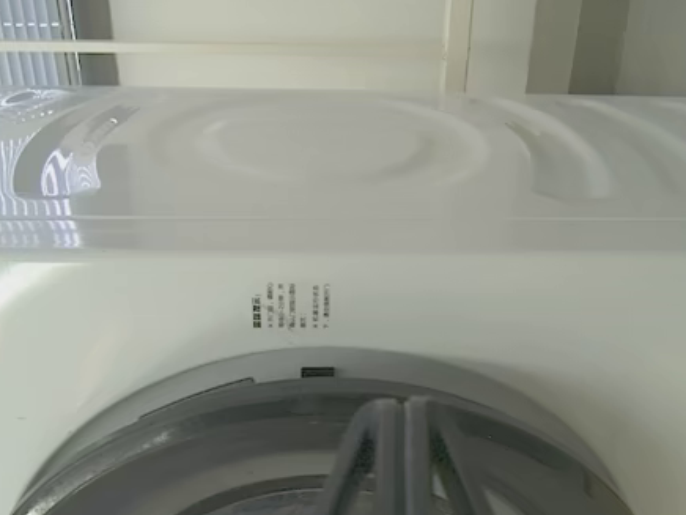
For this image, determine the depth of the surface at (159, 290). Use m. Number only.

0.416

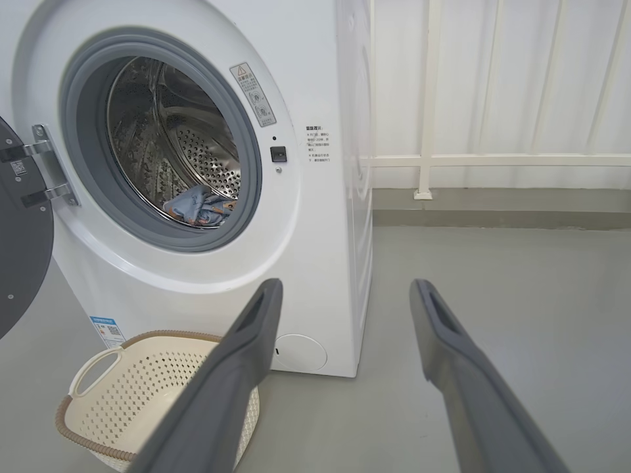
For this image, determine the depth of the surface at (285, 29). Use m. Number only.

0.343

